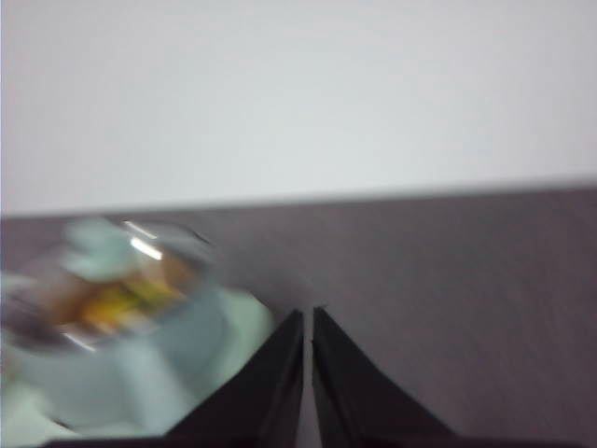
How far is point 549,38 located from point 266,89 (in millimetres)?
431

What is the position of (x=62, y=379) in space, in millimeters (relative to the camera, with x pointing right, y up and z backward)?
(-164, -106, -285)

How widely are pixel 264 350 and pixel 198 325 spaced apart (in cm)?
23.1

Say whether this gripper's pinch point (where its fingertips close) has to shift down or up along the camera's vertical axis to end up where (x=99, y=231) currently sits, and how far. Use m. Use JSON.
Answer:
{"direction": "up", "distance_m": 0.023}

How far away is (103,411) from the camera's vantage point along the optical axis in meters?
0.296

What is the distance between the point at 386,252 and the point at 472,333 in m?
0.181

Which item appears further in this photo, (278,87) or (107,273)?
(278,87)

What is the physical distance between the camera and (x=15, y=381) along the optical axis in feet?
1.152

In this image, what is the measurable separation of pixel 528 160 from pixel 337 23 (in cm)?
37.3

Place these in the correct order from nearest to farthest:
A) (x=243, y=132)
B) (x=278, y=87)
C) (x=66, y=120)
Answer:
(x=278, y=87)
(x=243, y=132)
(x=66, y=120)

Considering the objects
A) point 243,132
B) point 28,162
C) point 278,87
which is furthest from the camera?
point 28,162

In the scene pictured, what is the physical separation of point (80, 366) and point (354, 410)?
10.41 inches

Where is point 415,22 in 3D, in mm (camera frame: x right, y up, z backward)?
(161, 294, -622)

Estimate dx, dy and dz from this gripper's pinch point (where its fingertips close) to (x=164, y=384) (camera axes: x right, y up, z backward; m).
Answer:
(-0.086, -0.067, -0.130)

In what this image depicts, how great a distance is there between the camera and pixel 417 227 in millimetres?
631

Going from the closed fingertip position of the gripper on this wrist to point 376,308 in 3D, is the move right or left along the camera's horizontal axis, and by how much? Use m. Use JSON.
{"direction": "right", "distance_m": 0.079}

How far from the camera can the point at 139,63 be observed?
737 millimetres

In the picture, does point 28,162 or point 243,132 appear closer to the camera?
point 243,132

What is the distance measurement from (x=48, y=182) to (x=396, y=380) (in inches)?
33.05

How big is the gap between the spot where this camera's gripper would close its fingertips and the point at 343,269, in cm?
44.1

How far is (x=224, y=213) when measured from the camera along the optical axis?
78.2 centimetres

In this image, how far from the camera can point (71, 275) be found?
1.215ft

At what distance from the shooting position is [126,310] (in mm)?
349

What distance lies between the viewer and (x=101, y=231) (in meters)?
0.319

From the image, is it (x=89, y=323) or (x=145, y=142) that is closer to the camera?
(x=89, y=323)

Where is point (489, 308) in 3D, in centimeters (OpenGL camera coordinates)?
(19.6, -9.2, -45.3)

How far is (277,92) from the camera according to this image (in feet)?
2.348
